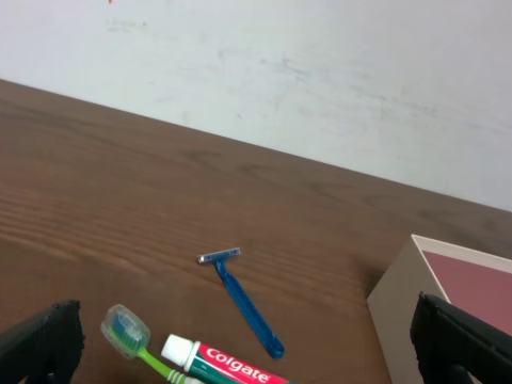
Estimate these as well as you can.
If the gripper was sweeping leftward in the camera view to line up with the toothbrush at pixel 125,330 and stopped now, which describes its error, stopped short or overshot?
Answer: stopped short
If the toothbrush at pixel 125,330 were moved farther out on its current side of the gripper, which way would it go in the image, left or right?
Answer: left
